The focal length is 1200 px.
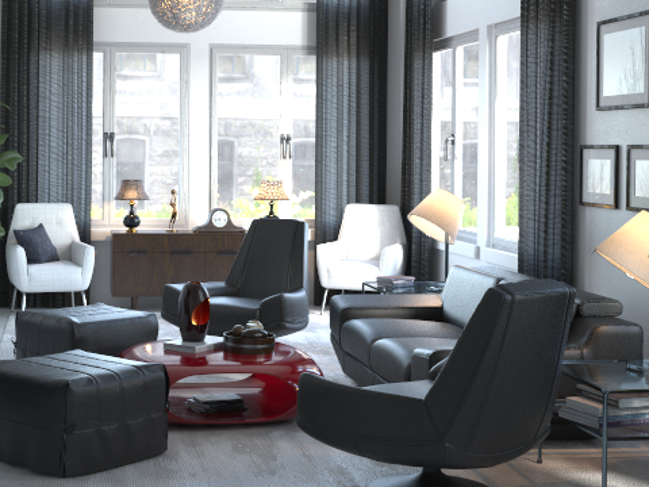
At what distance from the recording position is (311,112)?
31.7 ft

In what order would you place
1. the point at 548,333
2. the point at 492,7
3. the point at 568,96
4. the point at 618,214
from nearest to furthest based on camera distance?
the point at 548,333 < the point at 618,214 < the point at 568,96 < the point at 492,7

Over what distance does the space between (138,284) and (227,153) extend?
1340 mm

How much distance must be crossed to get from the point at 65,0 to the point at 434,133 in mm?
3040

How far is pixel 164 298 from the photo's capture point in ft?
23.0

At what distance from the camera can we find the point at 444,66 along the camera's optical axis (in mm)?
9117

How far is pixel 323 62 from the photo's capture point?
9525mm

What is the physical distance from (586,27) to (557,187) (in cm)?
89

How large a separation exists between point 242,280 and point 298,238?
17.0 inches

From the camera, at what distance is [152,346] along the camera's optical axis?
5.72 m

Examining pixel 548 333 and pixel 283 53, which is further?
pixel 283 53

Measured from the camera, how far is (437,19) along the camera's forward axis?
906 cm

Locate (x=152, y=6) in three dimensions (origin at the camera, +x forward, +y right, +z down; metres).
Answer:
(7.78, -1.14, -1.57)

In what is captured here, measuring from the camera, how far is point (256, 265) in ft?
24.2

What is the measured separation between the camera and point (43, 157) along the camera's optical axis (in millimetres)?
9113

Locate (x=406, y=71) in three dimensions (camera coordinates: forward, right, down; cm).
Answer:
(948, 64, -136)

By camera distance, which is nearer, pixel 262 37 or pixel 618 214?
pixel 618 214

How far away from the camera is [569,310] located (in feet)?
13.5

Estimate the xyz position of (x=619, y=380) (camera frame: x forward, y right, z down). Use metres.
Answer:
(4.58, 1.08, 0.50)

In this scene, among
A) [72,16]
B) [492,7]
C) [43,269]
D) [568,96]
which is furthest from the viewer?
[72,16]

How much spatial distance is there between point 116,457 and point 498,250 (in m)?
3.80

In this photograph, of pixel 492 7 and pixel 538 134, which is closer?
pixel 538 134

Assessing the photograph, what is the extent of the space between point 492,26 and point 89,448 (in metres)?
4.60
